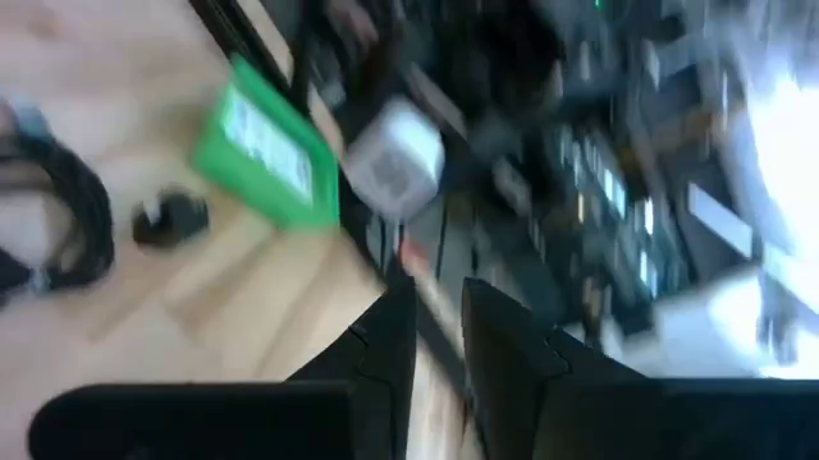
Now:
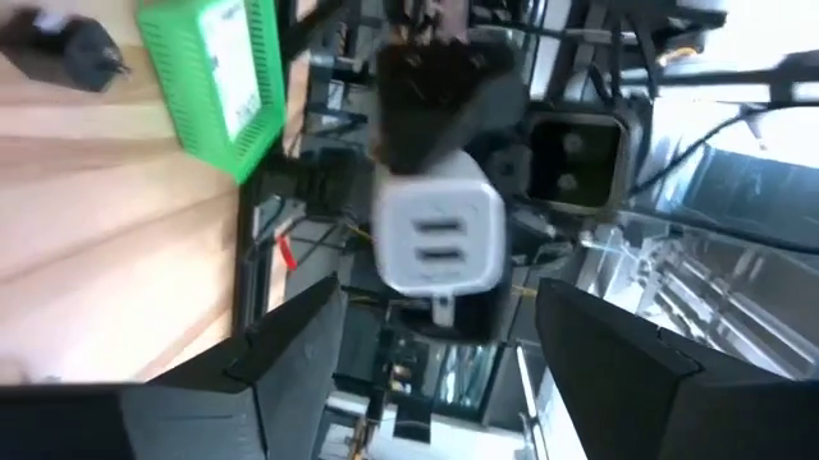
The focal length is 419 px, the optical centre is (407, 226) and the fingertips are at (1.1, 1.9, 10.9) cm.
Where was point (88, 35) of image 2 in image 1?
[178, 205]
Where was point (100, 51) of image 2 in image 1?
[191, 209]
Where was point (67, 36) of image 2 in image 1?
[167, 213]
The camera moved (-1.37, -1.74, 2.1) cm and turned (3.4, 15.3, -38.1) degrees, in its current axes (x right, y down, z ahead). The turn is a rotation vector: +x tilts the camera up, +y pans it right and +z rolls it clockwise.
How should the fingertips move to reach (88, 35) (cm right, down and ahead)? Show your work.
In image 1: (178, 205)
Lens distortion: small, but there's too little parallax to triangulate reliably
Depth by eye ≈ 21.8 cm
Right of the camera ≈ -16.8 cm
Down from the camera ≈ -10.1 cm
From the fingertips = (right, down, depth) − fingertips = (-16.8, -10.1, 21.8) − (1.1, 1.9, 10.9) = (-17.9, -12.0, 10.9) cm
Between the fingers? no
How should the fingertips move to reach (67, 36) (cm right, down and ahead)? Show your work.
In image 1: (167, 213)
Lens distortion: small, but there's too little parallax to triangulate reliably
Depth by eye ≈ 21.2 cm
Right of the camera ≈ -17.5 cm
Down from the camera ≈ -9.8 cm
From the fingertips = (right, down, depth) − fingertips = (-17.5, -9.8, 21.2) − (1.1, 1.9, 10.9) = (-18.6, -11.7, 10.3) cm
Between the fingers? no
